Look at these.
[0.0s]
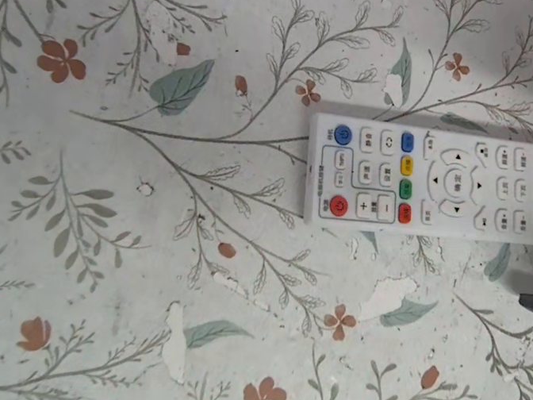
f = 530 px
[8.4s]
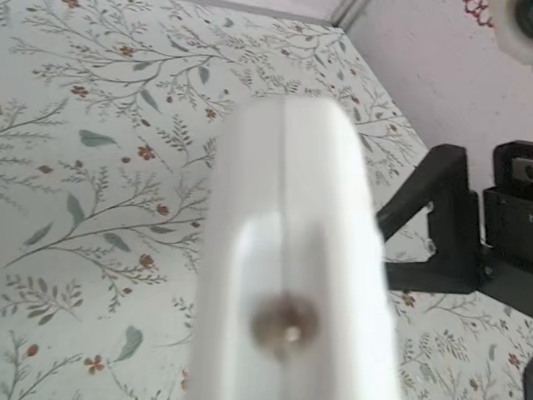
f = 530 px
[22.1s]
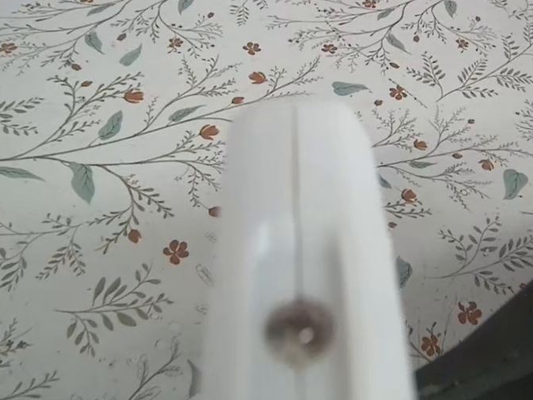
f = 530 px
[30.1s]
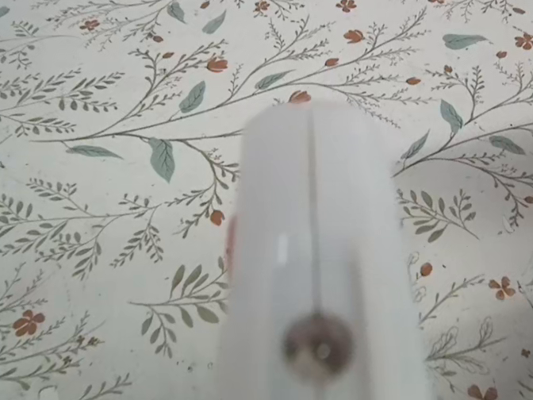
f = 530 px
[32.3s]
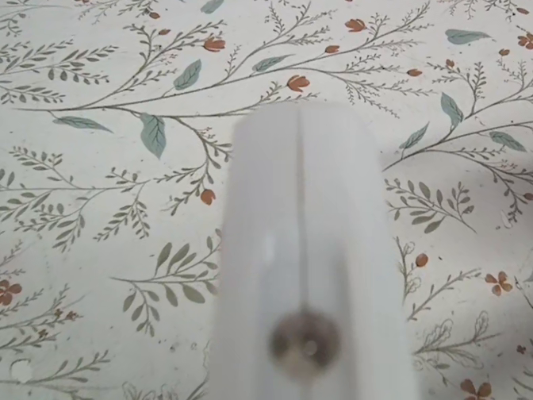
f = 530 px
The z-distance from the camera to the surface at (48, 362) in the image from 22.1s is 0.331 m.
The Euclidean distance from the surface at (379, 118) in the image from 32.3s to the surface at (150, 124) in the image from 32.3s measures 0.145 m.
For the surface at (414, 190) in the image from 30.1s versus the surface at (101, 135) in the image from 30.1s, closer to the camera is the surface at (414, 190) in the image from 30.1s.
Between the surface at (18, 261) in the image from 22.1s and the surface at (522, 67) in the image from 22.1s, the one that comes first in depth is the surface at (18, 261) in the image from 22.1s.
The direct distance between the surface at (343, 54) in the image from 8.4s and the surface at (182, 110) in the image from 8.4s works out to 0.384 m.
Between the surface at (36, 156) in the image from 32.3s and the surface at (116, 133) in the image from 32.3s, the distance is 0.046 m.
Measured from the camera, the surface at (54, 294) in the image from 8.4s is 0.395 m away.
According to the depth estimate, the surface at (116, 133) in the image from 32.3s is 0.344 m from the camera.
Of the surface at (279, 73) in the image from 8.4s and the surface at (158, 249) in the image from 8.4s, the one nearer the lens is the surface at (158, 249) in the image from 8.4s.
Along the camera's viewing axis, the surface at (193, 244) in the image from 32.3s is 0.290 m out.
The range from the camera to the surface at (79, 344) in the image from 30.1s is 0.288 m.
